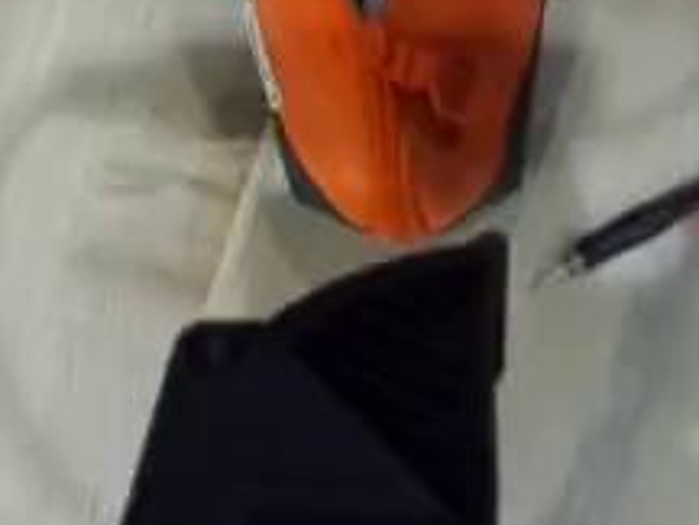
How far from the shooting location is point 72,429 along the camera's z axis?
40.7 cm

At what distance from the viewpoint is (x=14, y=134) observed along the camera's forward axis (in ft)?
1.312

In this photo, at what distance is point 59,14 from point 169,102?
45 millimetres

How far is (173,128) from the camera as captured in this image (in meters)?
0.399

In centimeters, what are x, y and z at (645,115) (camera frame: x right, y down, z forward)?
(10.3, -5.1, 39.8)

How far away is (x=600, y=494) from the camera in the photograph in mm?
408

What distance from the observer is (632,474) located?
0.407m

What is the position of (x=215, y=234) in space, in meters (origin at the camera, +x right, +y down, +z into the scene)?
(-0.044, -0.009, 0.402)

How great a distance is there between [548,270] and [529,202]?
24mm

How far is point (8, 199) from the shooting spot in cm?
40.2

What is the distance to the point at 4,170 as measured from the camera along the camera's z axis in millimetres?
401

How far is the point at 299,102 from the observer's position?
0.344 meters

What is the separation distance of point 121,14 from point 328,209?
9.3 centimetres

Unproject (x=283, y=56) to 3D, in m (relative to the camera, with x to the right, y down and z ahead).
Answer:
(-0.018, -0.058, 0.338)

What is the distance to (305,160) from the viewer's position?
363 millimetres
